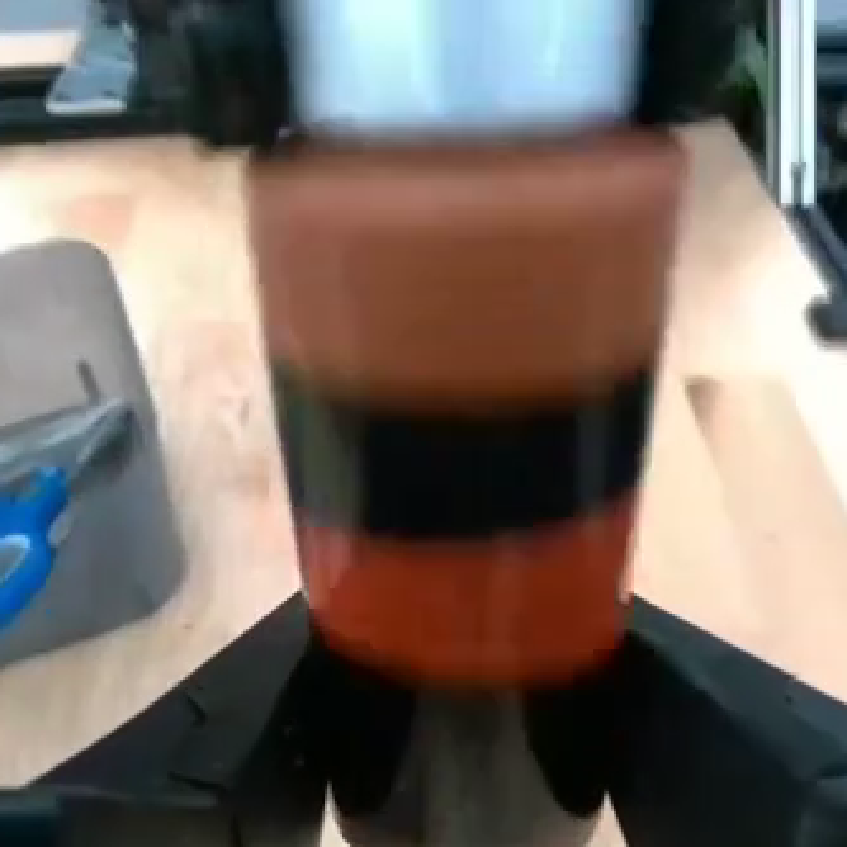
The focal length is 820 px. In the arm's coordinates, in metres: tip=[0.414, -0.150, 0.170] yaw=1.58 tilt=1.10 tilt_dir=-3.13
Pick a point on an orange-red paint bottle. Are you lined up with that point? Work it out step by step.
Orange-red paint bottle: at (460, 483)
Going straight down, the gripper lands at: (453, 610)
Gap right in the picture ≈ -0.003 m
Gap up in the picture ≈ -0.015 m (as if seen from straight overhead; perspective puts the point's pixel above the landing spot)
Picture right, in the arm's axes = (cos(yaw), sin(yaw)) = (cos(1.58), sin(1.58)) = (-0.009, 1.000)
Picture up, in the arm's axes = (-sin(yaw), cos(yaw)) = (-1.000, -0.009)
Move = gap right × picture right + gap up × picture up = -0.003 × (-0.009, 1.000) + (-0.015) × (-1.000, -0.009) = (0.015, -0.003) m
Goal = tip + move = (0.414, -0.150) + (0.015, -0.003) = (0.429, -0.153) m
Length of the move = √(0.015² + (-0.003)²) = 0.015 m
Lined up (within 0.02 m)? 0.015 < 0.02, so yes
